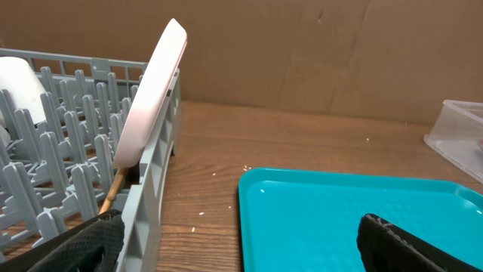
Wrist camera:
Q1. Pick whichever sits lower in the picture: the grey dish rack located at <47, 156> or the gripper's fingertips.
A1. The gripper's fingertips.

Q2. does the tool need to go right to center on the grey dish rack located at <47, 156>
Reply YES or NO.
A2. NO.

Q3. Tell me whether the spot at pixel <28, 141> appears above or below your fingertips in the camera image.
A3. Above.

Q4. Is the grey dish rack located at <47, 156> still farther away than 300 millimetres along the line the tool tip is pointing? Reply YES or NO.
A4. NO.

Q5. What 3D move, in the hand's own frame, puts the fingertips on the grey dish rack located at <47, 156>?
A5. Left by 212 millimetres, down by 64 millimetres, forward by 157 millimetres.

